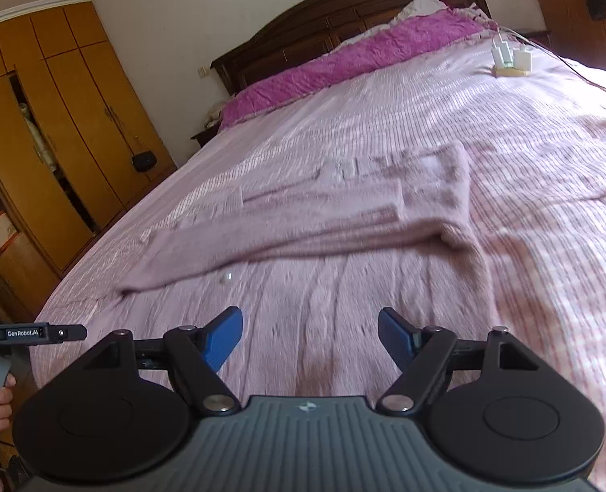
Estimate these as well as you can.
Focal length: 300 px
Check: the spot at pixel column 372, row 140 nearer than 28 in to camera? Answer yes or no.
Yes.

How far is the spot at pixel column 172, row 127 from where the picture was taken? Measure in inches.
105 in.

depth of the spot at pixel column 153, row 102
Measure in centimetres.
251 cm from the camera.

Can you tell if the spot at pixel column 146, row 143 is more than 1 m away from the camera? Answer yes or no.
Yes.

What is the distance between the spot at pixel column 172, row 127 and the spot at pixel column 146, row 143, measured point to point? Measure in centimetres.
Around 30 cm.

